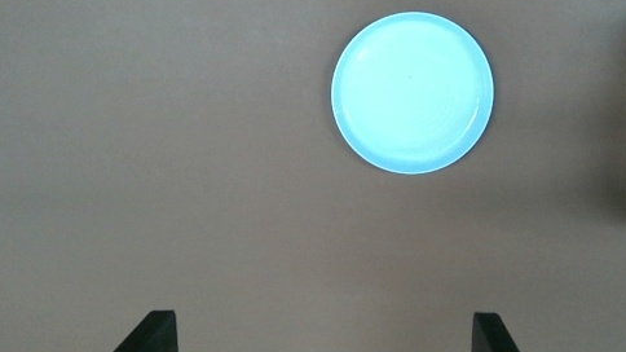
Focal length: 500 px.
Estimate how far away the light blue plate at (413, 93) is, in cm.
57.5
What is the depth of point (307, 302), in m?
0.65
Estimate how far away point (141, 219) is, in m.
0.65
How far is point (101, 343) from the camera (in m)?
0.68
